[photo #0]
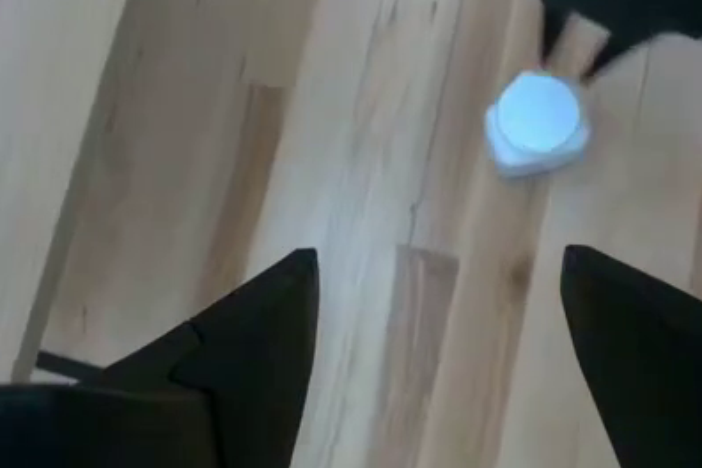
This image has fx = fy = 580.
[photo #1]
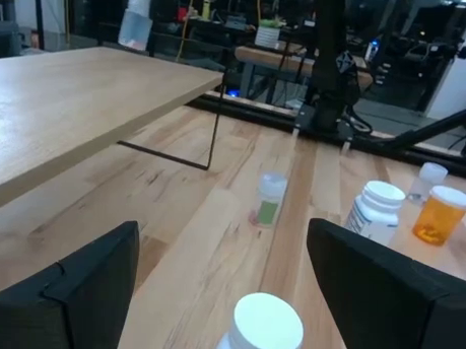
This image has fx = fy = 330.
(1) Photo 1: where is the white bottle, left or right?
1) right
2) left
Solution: 1
